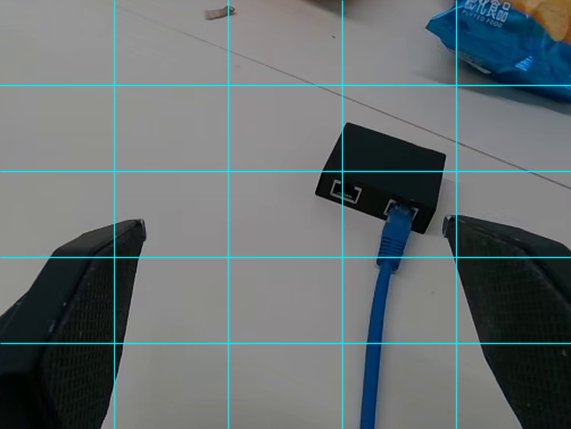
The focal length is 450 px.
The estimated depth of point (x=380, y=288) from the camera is nineteen centimetres.
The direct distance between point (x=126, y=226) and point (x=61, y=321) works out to three centimetres.
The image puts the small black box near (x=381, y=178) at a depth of twenty-two centimetres.
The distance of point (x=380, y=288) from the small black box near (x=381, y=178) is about six centimetres.
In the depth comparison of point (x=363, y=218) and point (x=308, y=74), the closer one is point (x=363, y=218).
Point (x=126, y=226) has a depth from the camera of nine centimetres.
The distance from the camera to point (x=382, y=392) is sixteen centimetres.
